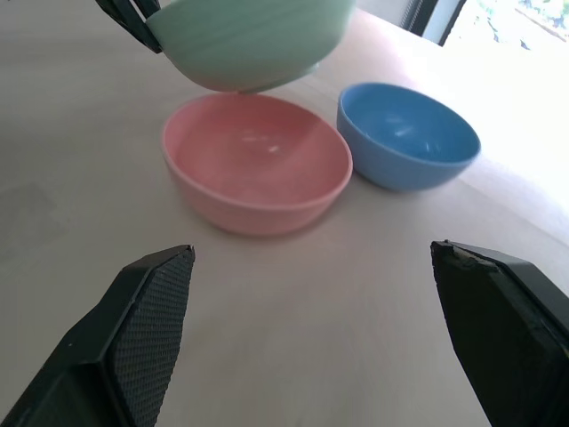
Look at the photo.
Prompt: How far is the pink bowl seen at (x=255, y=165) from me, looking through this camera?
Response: Approx. 28.6 cm

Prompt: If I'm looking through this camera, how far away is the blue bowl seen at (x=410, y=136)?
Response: Approx. 34.7 cm

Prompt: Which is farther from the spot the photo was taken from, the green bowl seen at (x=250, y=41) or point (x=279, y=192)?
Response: Point (x=279, y=192)

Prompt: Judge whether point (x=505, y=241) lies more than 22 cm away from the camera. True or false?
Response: True

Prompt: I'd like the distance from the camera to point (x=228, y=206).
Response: Approx. 20.9 cm

